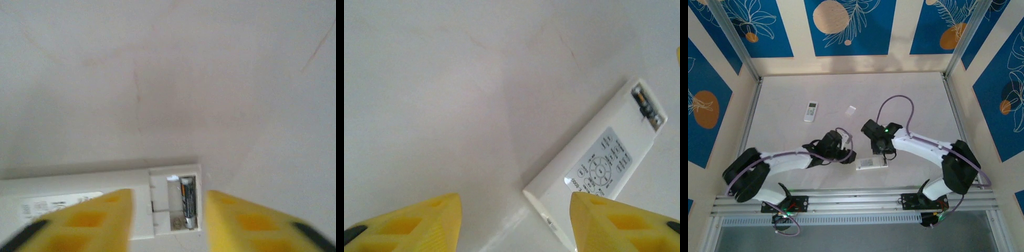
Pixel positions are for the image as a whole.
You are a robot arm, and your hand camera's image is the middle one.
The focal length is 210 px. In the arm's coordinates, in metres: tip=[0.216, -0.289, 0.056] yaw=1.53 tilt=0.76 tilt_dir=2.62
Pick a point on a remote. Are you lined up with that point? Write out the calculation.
Remote: at (596, 173)
Spot straight below the gripper: (489, 193)
Offset right in the image ≈ 0.073 m
Offset up in the image ≈ 0.012 m
Image right, in the arm's axes = (cos(yaw), sin(yaw)) = (cos(1.53), sin(1.53)) = (0.041, 0.999)
Image up, in the arm's axes = (-sin(yaw), cos(yaw)) = (-0.999, 0.041)
Move = offset right × image right + offset up × image up = 0.073 × (0.041, 0.999) + 0.012 × (-0.999, 0.041) = (-0.009, 0.073) m
New position = tip + move = (0.216, -0.289) + (-0.009, 0.073) = (0.207, -0.216) m
Distance to move = √((-0.009)² + 0.073²) = 0.074 m
Lined up (within 0.02 m)? 0.074 ≥ 0.02, so no
